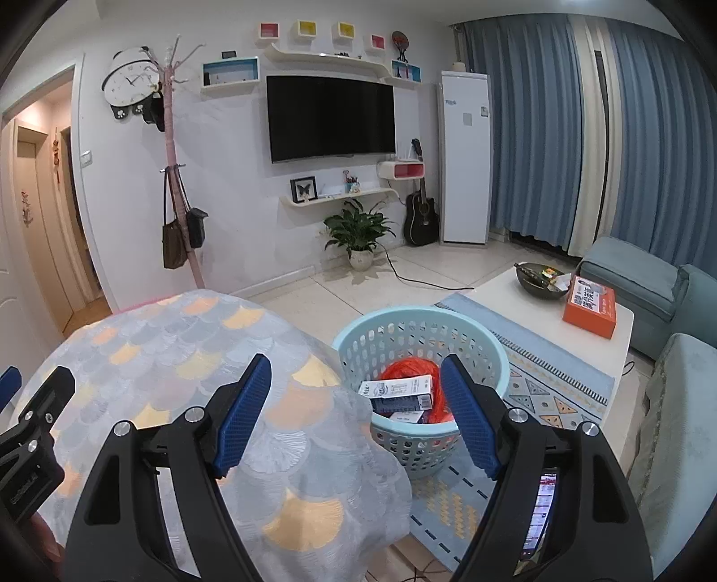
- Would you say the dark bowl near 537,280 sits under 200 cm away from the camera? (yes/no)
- Yes
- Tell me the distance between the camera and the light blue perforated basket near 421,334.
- Maybe 49.4 cm.
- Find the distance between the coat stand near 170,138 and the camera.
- Somewhere near 101.7 cm.
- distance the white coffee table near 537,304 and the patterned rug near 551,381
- Around 40.6 cm.
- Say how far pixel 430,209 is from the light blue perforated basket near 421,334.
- Roughly 224.1 cm.
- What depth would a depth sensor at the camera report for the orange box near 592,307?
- I'd say 71.3 cm.
